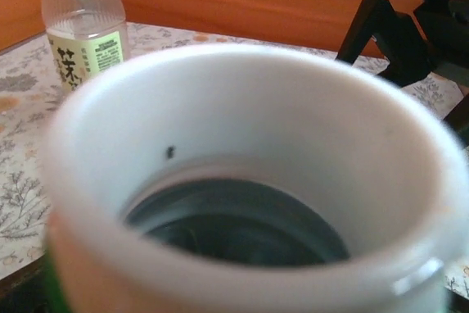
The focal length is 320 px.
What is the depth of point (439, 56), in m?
0.196
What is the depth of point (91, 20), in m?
0.263
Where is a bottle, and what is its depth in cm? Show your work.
Position in the image: (82, 6)
Edge pixels: (47, 31), (123, 10)
Size in the image = sqrt((123 - 47)^2 + (31 - 10)^2) = 79 px
Actual size ≈ 6.8 cm
Distance = focal length * actual size / size in the image = 320 * 6.8 / 79 = 27.5 cm
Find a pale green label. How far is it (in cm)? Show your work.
Position in the image: (80, 59)
Edge pixels: (55, 63), (121, 44)
Size in the image = sqrt((121 - 55)^2 + (63 - 44)^2) = 69 px
Actual size ≈ 6.4 cm
Distance = focal length * actual size / size in the image = 320 * 6.4 / 69 = 29.7 cm
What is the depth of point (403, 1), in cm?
52.7
